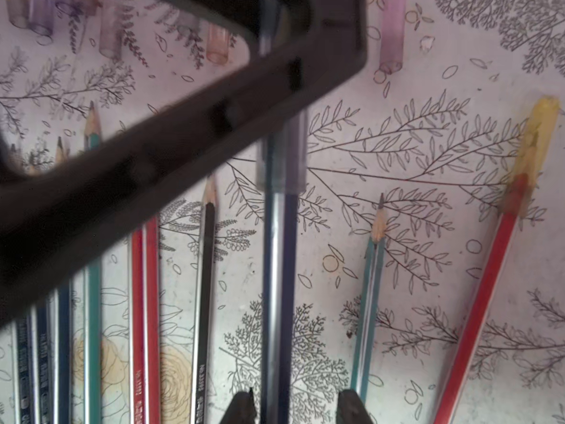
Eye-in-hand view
please estimate depth for the yellow cover at [538, 137]
[A] 9.5 centimetres
[B] 6.6 centimetres
[C] 13.7 centimetres
C
Depth to the purple cover at [392, 13], please.
[A] 33.2 centimetres
[B] 7.0 centimetres
[C] 72.2 centimetres
[D] 15.2 centimetres
D
Compute the depth of the red pencil at [471, 326] in camera coordinates.
[A] 13.4 centimetres
[B] 8.0 centimetres
A
Distance of the red pencil at [471, 326] relative to the purple cover at [392, 13]?
[A] 8.9 centimetres
[B] 13.6 centimetres
[C] 20.8 centimetres
[D] 5.9 centimetres
B
